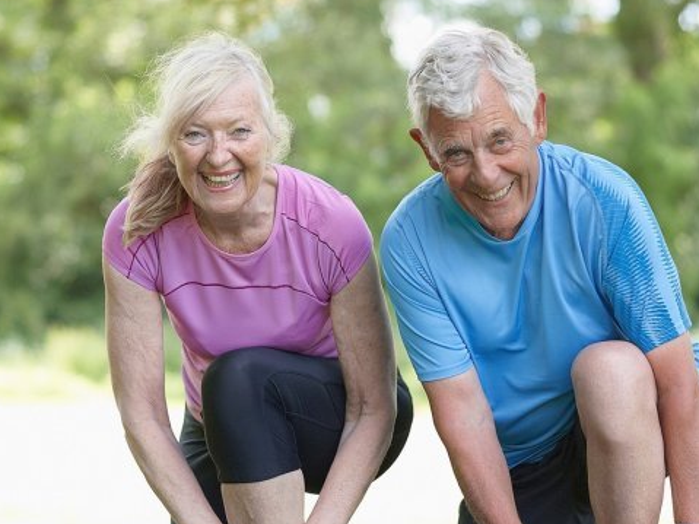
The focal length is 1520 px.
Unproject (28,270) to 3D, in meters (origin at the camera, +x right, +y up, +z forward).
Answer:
(-5.03, -0.14, 23.54)

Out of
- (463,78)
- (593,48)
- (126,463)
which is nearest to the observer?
(463,78)

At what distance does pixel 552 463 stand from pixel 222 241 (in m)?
0.98

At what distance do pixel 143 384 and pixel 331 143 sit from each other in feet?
59.5

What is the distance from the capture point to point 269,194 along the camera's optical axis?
11.8 ft

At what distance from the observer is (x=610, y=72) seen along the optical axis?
73.8ft

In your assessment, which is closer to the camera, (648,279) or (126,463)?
(648,279)

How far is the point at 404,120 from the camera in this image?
70.0ft

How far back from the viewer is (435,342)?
3.40 m

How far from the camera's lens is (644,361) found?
10.8 ft

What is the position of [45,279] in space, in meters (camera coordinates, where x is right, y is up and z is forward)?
(-4.77, -0.28, 23.62)

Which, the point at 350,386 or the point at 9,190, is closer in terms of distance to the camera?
the point at 350,386

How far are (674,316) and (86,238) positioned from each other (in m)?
20.5

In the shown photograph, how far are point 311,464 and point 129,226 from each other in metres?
0.73

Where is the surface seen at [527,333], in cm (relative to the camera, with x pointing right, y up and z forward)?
(41, -17, 353)

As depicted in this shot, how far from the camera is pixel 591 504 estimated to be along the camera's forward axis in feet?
11.4

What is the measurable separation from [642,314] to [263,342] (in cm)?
91

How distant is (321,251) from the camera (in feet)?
11.6

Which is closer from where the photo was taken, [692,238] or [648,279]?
[648,279]

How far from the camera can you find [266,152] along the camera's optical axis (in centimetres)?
348

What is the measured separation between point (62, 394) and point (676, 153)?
1047 centimetres

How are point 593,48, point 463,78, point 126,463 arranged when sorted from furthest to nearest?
point 593,48, point 126,463, point 463,78

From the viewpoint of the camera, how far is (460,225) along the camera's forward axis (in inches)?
137
